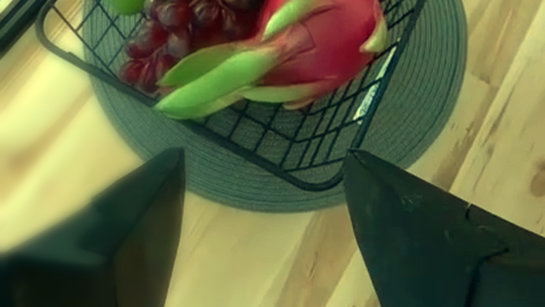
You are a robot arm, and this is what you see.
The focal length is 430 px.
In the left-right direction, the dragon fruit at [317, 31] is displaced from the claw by 41 millimetres to the right.
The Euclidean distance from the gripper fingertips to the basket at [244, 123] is 276 millimetres.
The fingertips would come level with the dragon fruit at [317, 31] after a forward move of 167 millimetres.
